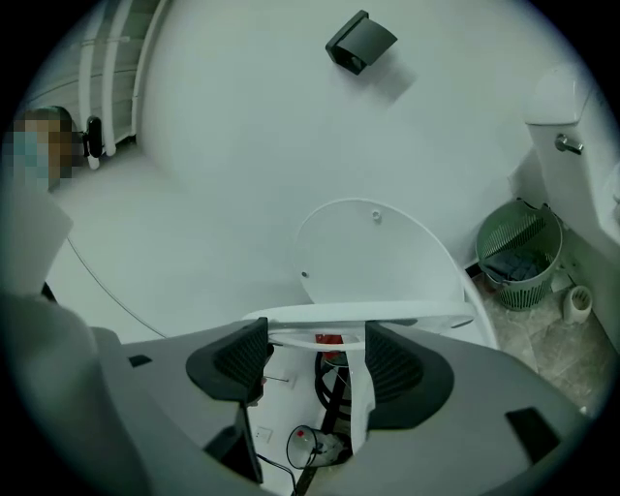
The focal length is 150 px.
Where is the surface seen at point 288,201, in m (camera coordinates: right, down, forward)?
(-0.116, -0.222, 0.679)

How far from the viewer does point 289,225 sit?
0.763 metres

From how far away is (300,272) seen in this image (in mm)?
420

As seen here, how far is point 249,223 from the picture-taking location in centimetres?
85.3

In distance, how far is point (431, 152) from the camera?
36.1 cm

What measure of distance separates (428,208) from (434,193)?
0.065 metres

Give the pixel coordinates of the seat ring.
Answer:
(368, 313)

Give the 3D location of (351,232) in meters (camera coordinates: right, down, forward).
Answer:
(0.080, -0.032, 0.296)

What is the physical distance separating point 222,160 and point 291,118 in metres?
0.443

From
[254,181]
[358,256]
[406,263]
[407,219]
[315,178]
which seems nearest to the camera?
[407,219]

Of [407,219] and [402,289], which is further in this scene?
[402,289]

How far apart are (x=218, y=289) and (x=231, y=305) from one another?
0.116 meters

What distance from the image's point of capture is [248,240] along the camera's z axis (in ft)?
3.142

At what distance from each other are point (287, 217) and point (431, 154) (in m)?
0.671

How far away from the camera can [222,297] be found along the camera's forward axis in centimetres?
70.5

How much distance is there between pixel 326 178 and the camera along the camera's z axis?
1.819 feet

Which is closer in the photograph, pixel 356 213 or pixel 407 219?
pixel 407 219

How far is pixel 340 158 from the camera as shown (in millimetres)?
489
